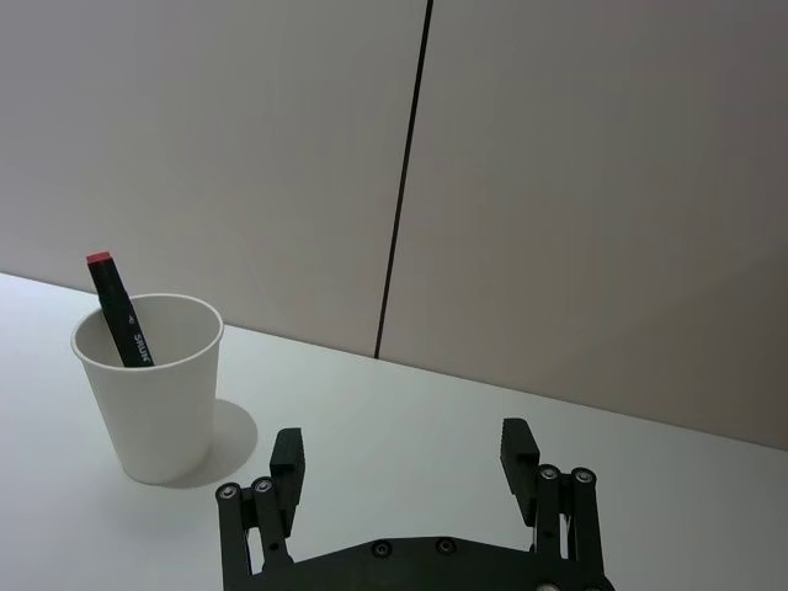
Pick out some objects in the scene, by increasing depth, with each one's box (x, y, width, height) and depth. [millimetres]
1. white paper cup: [71, 294, 153, 190], 301 mm
2. black marker pen: [86, 251, 68, 116], 320 mm

